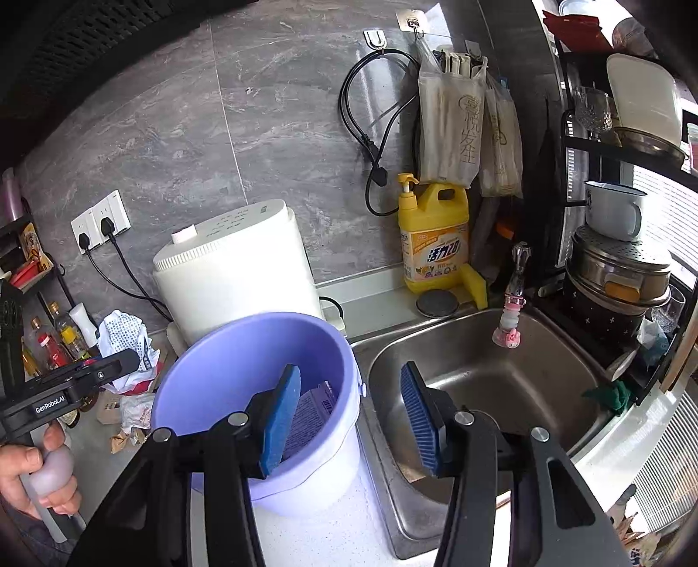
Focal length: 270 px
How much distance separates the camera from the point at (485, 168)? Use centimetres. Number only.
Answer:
41.6
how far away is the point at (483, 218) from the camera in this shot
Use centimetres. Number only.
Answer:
51.0
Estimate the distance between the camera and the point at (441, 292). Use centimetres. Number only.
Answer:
51.4
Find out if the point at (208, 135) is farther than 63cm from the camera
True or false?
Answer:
False
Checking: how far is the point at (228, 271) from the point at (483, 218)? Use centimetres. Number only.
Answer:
50.5
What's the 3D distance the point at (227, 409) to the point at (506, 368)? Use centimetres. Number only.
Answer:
52.9
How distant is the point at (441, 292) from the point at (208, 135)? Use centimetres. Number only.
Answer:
53.5
